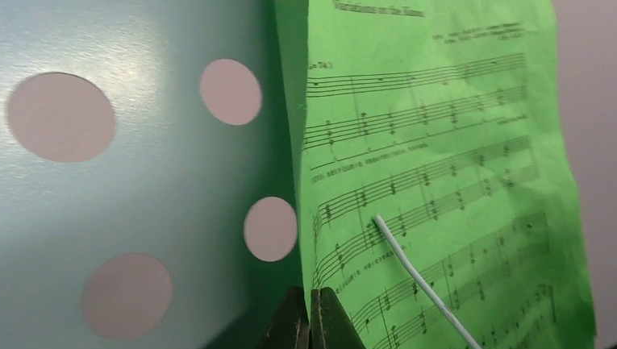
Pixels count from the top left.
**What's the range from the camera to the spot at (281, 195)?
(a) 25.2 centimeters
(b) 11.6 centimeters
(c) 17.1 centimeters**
b

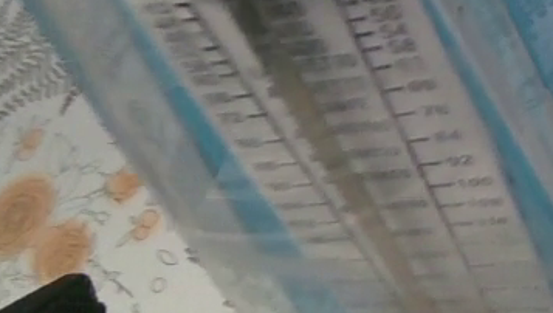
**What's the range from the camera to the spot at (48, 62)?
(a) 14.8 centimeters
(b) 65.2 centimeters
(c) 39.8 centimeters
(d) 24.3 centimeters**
c

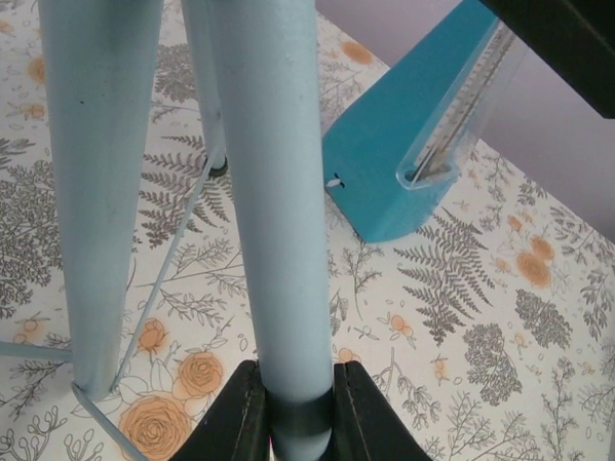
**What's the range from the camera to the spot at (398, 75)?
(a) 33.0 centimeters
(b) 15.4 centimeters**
a

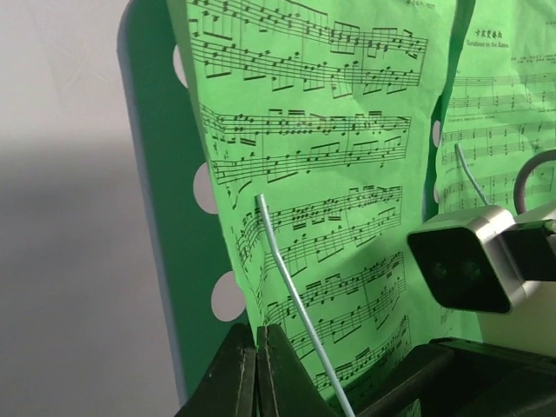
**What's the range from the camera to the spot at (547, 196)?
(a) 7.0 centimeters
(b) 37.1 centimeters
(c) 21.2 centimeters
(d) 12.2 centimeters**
b

